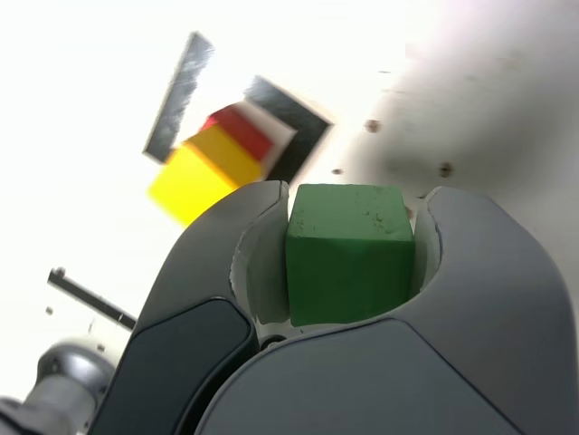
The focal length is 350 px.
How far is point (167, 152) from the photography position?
264 millimetres

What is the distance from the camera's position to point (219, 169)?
17.6 centimetres

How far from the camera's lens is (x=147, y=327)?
70 mm

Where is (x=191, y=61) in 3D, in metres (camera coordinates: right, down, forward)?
(-0.063, -0.103, 0.231)

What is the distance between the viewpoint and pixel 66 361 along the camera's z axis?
0.383m

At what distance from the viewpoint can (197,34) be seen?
22.3cm

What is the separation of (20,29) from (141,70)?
0.297ft

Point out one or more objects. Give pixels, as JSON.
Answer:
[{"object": "green cube", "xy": [348, 258]}]

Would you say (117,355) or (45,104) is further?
(117,355)

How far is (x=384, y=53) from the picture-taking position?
207 millimetres

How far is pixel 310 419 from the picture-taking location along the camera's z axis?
5.0cm

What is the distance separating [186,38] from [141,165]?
10.1 cm

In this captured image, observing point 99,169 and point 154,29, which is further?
point 99,169

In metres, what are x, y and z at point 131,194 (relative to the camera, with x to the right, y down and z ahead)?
(-0.126, -0.019, 0.287)

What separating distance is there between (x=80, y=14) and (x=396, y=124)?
0.219 meters

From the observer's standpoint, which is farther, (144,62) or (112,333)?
(112,333)

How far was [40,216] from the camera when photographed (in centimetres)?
31.7
